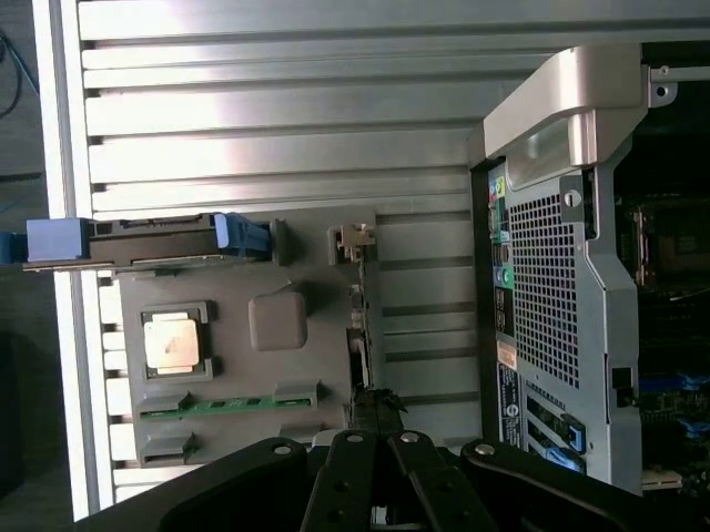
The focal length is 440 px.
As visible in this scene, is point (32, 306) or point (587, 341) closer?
point (587, 341)

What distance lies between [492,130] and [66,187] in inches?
13.80

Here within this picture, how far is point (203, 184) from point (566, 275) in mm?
289

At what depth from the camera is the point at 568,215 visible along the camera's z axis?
22.6 centimetres

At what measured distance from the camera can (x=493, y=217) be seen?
0.350 meters

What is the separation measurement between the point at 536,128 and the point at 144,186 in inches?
12.14

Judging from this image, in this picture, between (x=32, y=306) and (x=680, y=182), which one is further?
(x=32, y=306)

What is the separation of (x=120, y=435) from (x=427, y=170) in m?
0.352

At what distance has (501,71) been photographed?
0.373 metres

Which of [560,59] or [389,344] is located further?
[389,344]

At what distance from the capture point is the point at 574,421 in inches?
9.57

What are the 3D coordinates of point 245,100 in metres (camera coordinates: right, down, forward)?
(-0.092, -0.146, 0.370)

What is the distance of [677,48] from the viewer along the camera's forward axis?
0.209 meters

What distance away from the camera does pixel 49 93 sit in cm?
36.5

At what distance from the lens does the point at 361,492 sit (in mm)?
82

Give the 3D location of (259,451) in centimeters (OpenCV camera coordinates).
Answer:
(-2.2, 4.1, 9.8)

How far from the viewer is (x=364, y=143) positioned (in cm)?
37.4

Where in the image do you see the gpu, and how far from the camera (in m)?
(357, 323), 0.306 m
